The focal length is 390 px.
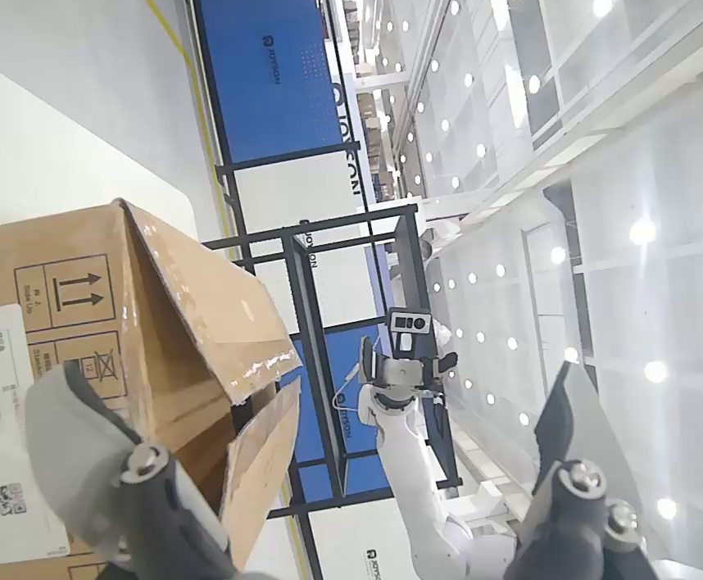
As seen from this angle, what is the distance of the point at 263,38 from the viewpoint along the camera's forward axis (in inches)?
124.97

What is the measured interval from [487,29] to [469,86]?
30.20 inches

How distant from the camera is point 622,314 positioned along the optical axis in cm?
479.6

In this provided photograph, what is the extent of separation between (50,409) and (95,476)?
0.018m

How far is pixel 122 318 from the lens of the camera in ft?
0.597

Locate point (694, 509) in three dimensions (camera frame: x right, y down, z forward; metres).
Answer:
(4.083, 2.546, 3.950)

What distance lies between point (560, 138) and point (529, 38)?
51.53 inches

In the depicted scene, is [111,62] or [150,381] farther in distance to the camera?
[111,62]

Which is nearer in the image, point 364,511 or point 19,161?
point 19,161

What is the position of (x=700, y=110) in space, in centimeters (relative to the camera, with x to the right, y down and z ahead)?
(357.2, -187.5, 394.0)

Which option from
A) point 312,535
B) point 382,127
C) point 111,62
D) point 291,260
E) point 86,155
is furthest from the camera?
point 382,127

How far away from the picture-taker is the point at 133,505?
7.2cm

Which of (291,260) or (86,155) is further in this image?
(291,260)

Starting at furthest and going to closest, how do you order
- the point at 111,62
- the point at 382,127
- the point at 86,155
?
the point at 382,127
the point at 111,62
the point at 86,155

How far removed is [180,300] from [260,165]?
10.385 feet

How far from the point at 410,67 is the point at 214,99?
11.962 ft

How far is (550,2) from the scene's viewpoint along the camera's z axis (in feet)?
14.957

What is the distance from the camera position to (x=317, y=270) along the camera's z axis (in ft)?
10.584

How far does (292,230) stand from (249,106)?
2481 millimetres

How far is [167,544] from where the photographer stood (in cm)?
6.6

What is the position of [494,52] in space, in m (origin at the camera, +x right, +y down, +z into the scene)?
(1.863, -3.078, 5.392)

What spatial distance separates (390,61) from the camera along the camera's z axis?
5804 mm

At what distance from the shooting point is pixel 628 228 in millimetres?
4681
